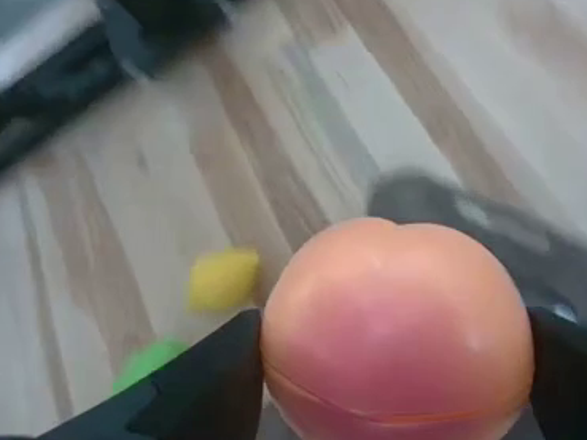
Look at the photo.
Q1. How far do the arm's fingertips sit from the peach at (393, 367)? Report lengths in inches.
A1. 1.1 inches

